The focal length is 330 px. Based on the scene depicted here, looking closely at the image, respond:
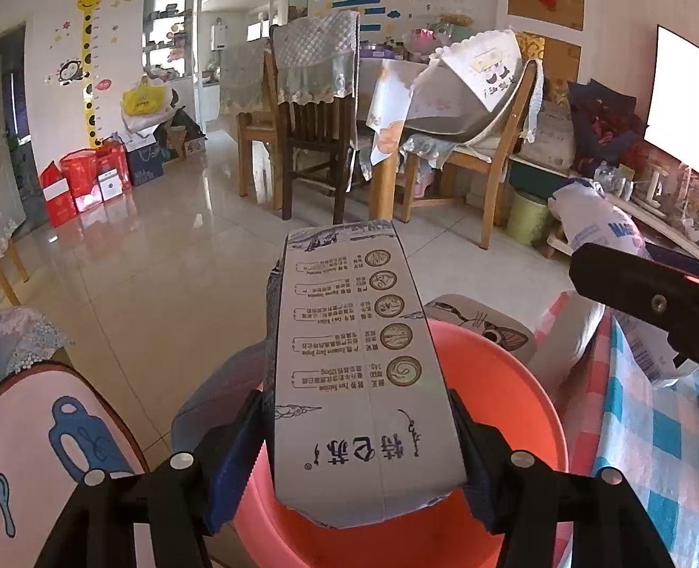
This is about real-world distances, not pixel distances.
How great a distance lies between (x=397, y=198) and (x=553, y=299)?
2.840 ft

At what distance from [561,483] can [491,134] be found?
1358 mm

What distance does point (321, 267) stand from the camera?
0.137m

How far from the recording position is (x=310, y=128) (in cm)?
120.7

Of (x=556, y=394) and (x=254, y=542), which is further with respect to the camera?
(x=556, y=394)

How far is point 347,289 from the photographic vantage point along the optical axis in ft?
0.411

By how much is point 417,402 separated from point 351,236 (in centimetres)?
8.6

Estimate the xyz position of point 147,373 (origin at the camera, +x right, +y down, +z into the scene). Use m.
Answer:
(-0.587, 0.245, 0.781)

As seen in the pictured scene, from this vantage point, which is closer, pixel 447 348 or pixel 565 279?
pixel 447 348

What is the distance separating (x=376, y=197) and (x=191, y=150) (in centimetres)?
236.8

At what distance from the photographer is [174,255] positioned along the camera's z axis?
1294 mm

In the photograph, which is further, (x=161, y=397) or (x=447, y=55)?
(x=447, y=55)

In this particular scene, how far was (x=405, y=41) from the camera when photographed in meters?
1.149

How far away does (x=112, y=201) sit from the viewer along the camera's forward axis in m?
1.935

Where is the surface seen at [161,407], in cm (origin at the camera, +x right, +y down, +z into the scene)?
(-49.9, 31.1, 70.1)

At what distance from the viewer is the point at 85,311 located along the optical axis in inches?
38.19

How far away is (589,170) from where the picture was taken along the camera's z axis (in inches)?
42.47

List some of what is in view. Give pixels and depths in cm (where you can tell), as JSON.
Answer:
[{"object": "pink bucket", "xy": [513, 382], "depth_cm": 21.7}, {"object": "blue-checked cloth", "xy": [671, 440]}, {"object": "grey-white milk carton", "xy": [360, 382], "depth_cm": 9.5}, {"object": "pink cushioned seat", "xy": [2, 466]}]
